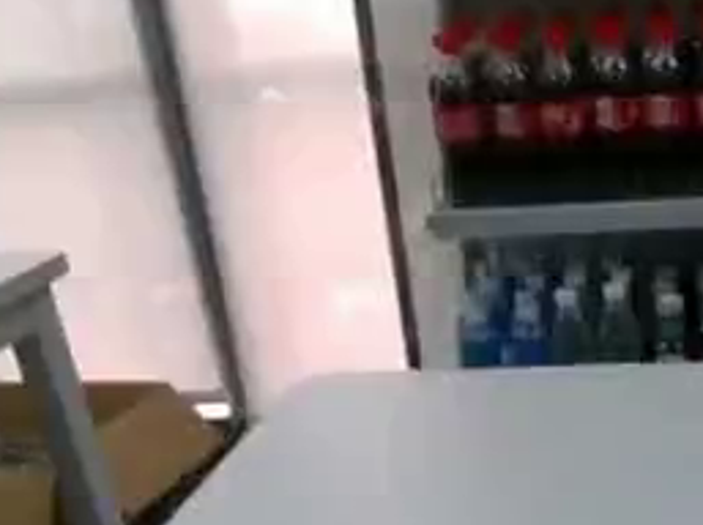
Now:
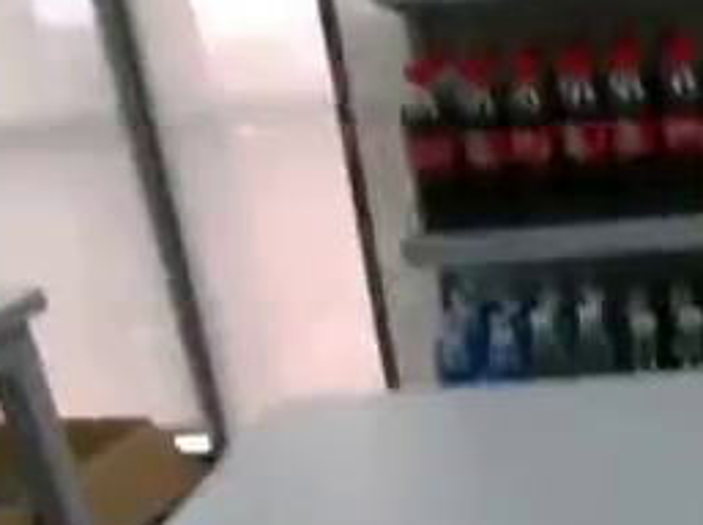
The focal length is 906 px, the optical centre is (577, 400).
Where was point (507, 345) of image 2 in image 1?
[530, 322]
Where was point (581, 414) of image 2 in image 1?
[608, 400]
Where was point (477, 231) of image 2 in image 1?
[503, 204]
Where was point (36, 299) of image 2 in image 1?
[59, 264]
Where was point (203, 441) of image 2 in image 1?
[223, 409]
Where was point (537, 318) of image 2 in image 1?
[562, 295]
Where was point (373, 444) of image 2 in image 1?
[393, 425]
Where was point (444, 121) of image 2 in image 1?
[473, 90]
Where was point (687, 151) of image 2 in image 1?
out of view
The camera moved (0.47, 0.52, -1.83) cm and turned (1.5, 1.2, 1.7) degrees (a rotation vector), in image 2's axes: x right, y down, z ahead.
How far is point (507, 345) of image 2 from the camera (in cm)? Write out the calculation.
Match in image 1: (530, 322)
Lens distortion: small
With the camera's turn undone = (530, 322) rotated by (-1.5, -1.2, -1.7) degrees = (509, 347)
Disparity in x = 509 - 507 = 2 px, too small to triangulate
Estimated depth ≈ 137.1 cm
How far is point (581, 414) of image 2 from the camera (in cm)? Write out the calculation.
Match in image 1: (608, 400)
Lens distortion: small
With the camera's turn undone = (608, 400) rotated by (-1.5, -1.2, -1.7) degrees = (589, 423)
Disparity in y = 423 - 414 = 9 px, too small to triangulate
Estimated depth ≈ 55.1 cm
